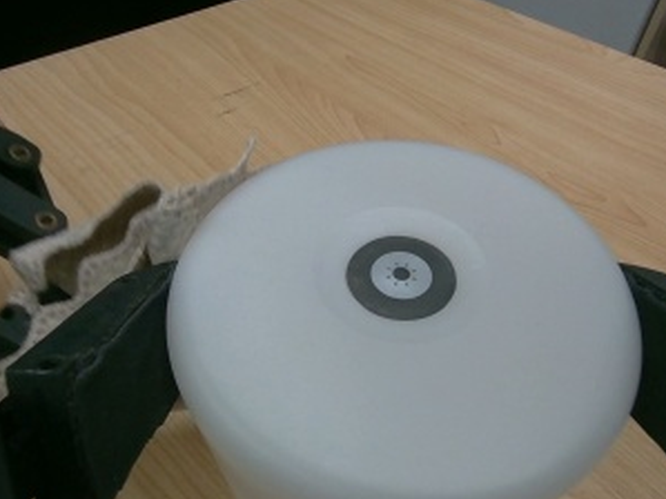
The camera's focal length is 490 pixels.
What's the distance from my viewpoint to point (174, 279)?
8.2 cm
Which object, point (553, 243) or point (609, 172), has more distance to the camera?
point (609, 172)
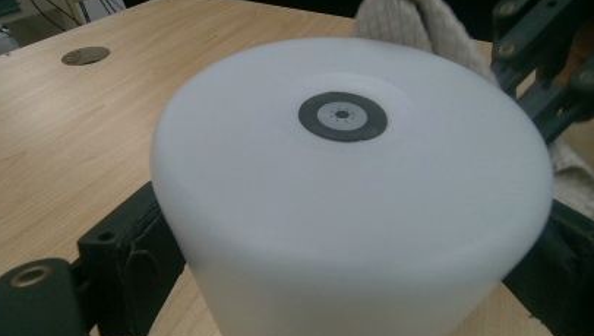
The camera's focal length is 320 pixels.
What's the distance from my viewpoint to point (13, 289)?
5.7 cm
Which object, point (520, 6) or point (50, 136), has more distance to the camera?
point (50, 136)
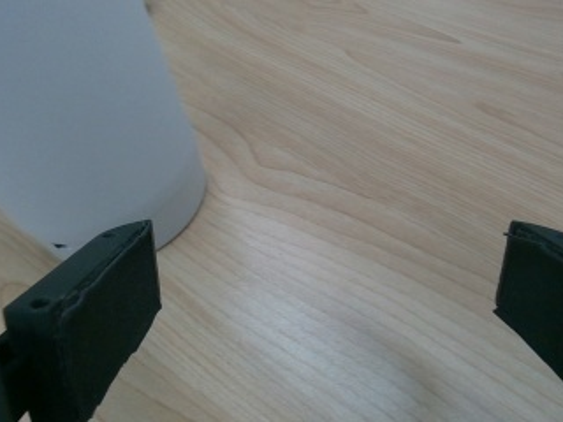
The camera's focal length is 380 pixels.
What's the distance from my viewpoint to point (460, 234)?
16.4 cm
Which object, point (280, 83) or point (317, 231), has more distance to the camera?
point (280, 83)
